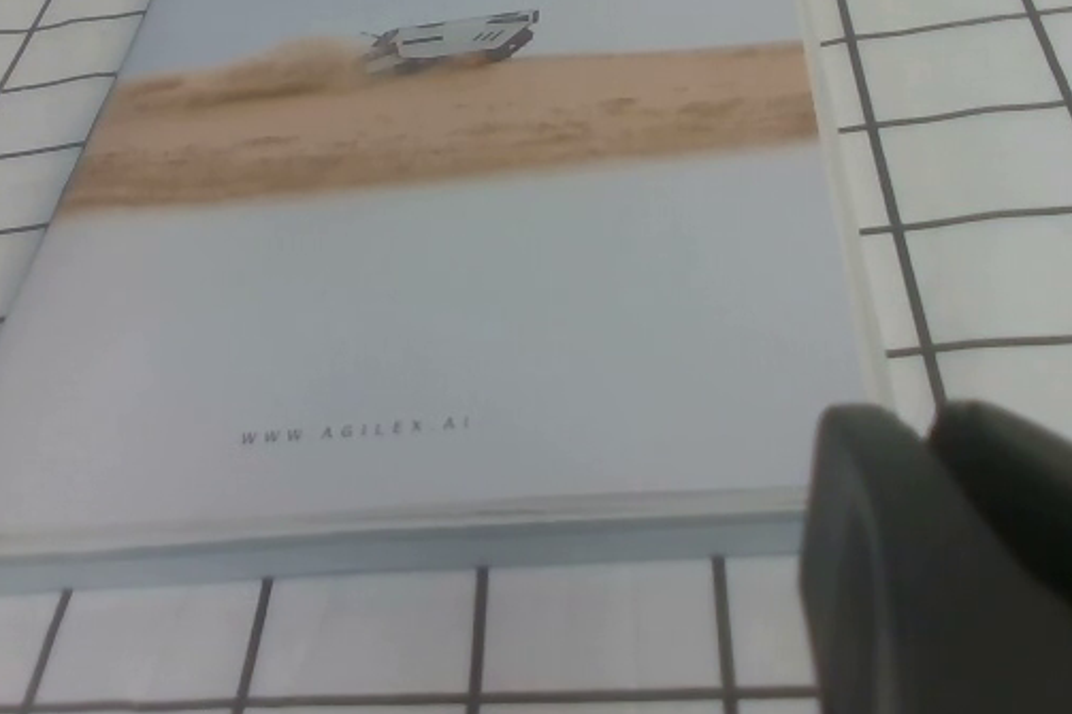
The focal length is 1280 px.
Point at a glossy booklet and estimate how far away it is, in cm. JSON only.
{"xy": [455, 282], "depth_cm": 32.3}
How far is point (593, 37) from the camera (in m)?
0.379
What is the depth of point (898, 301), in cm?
29.0
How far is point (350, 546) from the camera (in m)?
0.275
